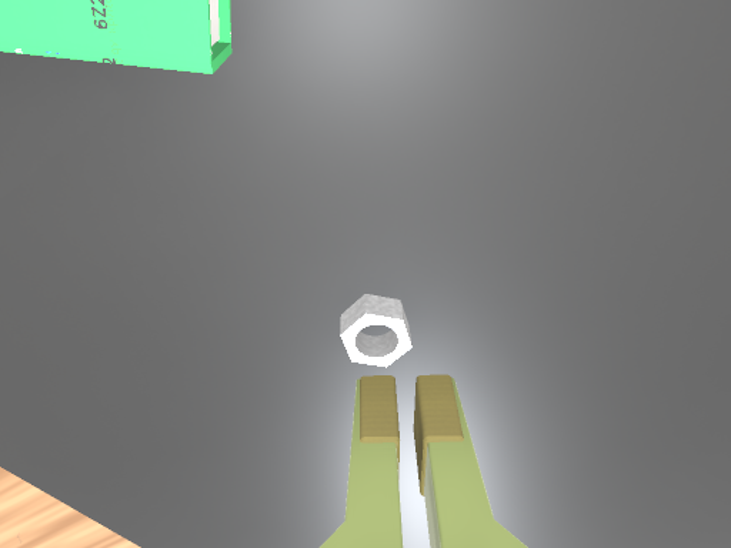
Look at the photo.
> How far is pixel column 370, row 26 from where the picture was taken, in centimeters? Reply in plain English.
The distance between the camera and pixel column 370, row 26 comes out to 10.0 centimeters.
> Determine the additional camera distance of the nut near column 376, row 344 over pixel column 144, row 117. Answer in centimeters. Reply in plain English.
The depth of the nut near column 376, row 344 minus the depth of pixel column 144, row 117 comes out to 3.1 centimeters.
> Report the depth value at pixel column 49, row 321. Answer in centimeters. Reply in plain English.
The picture puts pixel column 49, row 321 at a depth of 13.8 centimeters.
